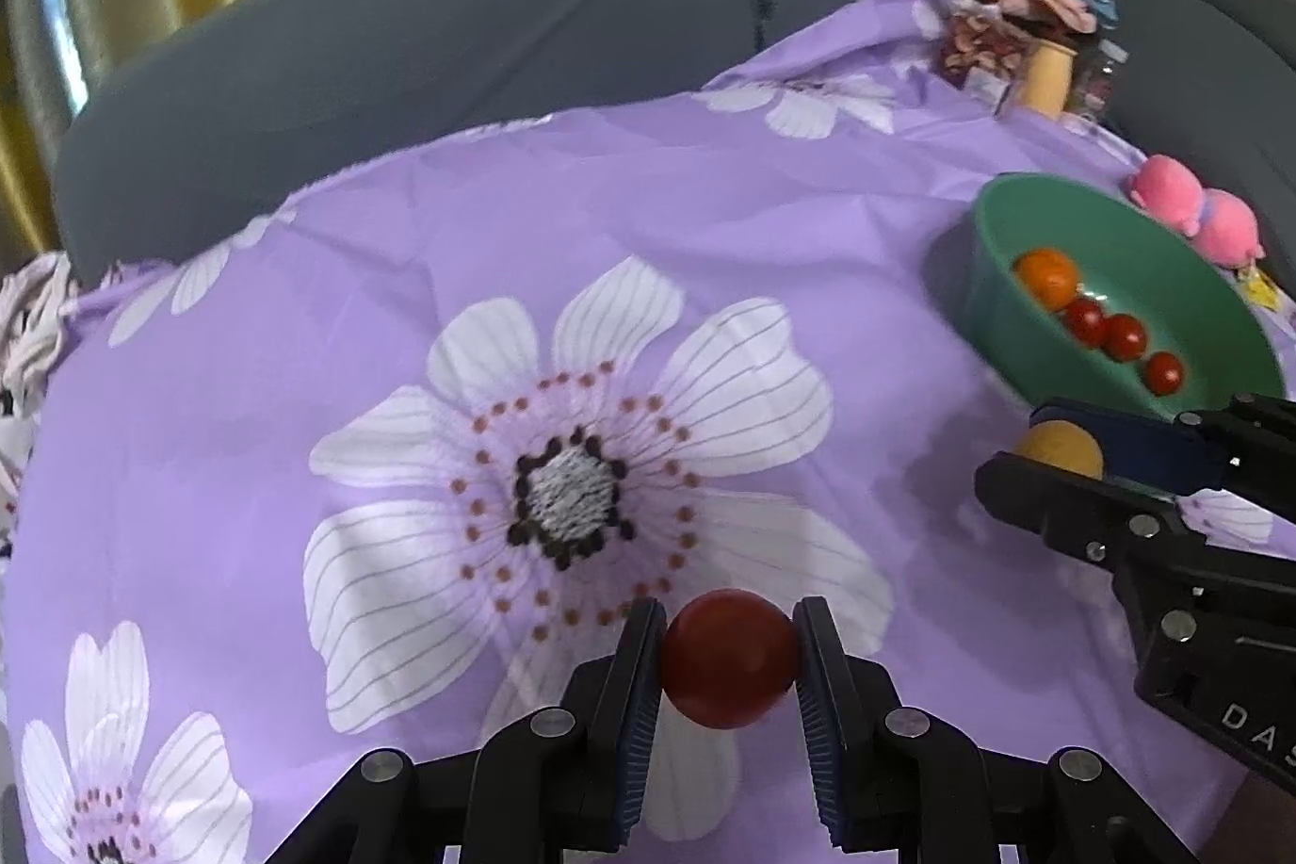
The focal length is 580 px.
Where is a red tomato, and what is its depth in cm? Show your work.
Pixel: (728, 649)
Edges: (674, 619), (780, 698)
Size in the image = √((780 − 674)² + (698 − 619)²) = 132 px
Actual size ≈ 2.5 cm
Distance = focal length × actual size / size in the image = 580 × 2.5 / 132 = 11.0 cm
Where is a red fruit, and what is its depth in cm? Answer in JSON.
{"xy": [1125, 338], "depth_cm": 28.6}
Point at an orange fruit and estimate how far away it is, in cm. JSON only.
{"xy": [1053, 279], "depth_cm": 29.6}
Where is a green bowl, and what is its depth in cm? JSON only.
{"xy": [1137, 267], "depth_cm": 29.8}
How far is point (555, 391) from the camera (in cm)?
21.7
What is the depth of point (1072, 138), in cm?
56.2
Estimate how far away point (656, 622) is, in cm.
11.0
